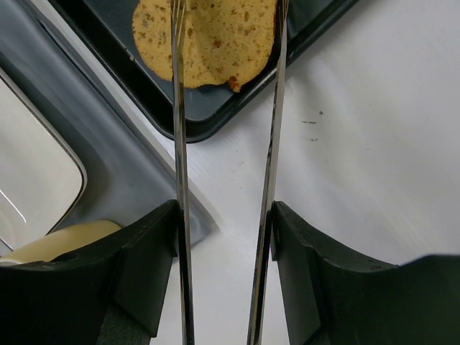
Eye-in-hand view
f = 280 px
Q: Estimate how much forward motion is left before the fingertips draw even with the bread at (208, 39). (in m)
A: roughly 0.123m
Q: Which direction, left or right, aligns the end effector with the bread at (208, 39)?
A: left
